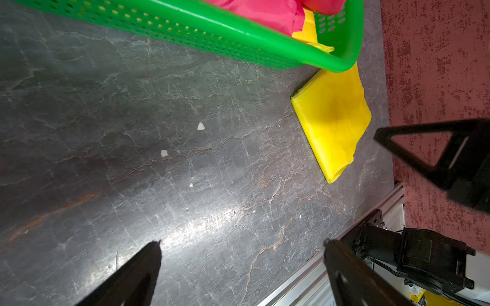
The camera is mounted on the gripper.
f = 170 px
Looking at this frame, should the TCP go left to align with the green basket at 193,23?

yep

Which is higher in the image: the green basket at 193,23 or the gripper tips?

the green basket at 193,23

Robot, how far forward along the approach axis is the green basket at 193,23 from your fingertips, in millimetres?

58 mm

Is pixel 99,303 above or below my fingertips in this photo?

below

